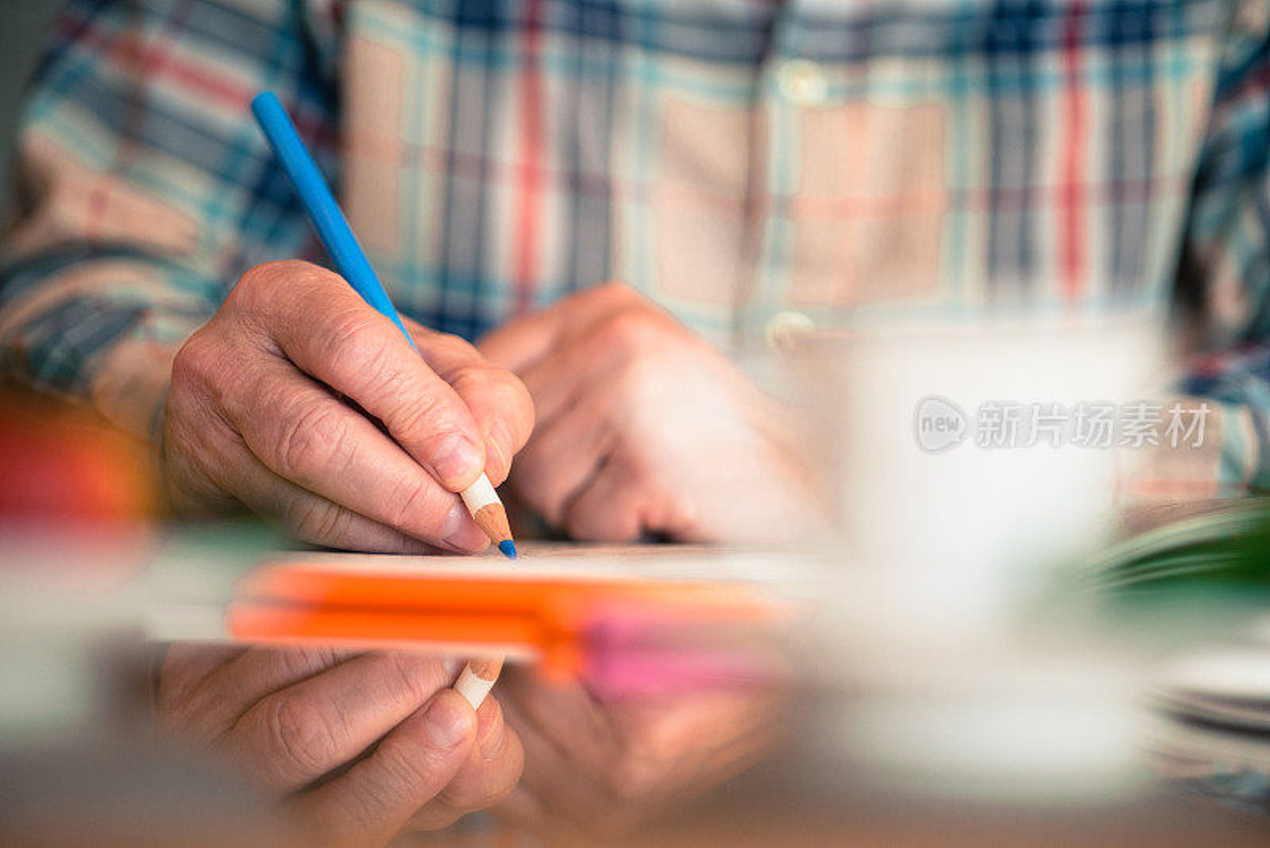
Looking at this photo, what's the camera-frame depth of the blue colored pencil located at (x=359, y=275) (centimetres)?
42.2 centimetres
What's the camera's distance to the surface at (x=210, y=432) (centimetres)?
41.6 centimetres
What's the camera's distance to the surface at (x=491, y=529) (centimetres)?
37.0 centimetres
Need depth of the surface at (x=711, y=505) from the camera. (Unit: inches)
18.5 inches
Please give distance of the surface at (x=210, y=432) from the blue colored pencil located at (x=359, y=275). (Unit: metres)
0.064 metres
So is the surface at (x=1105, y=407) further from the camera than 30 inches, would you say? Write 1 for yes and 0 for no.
0
